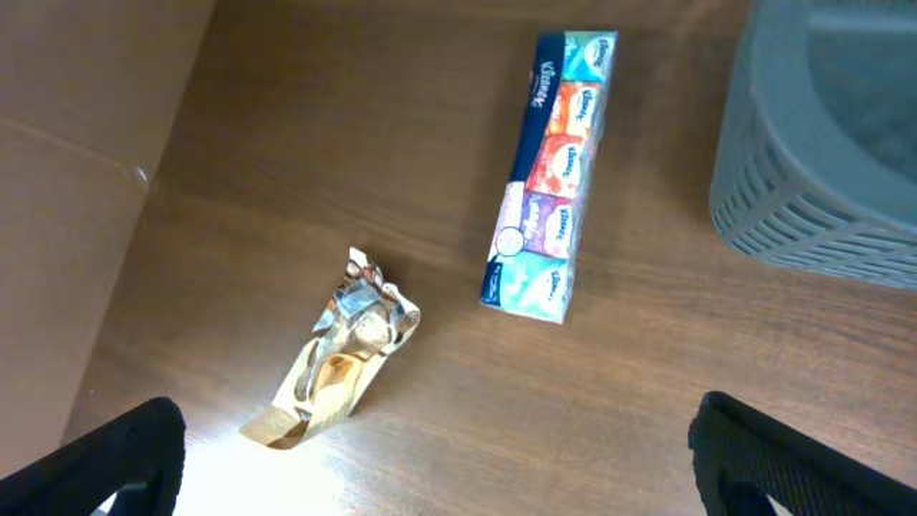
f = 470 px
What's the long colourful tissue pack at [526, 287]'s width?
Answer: 71 mm
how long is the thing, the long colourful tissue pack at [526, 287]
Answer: 266 mm
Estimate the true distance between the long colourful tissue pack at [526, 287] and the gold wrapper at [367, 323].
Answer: 154 mm
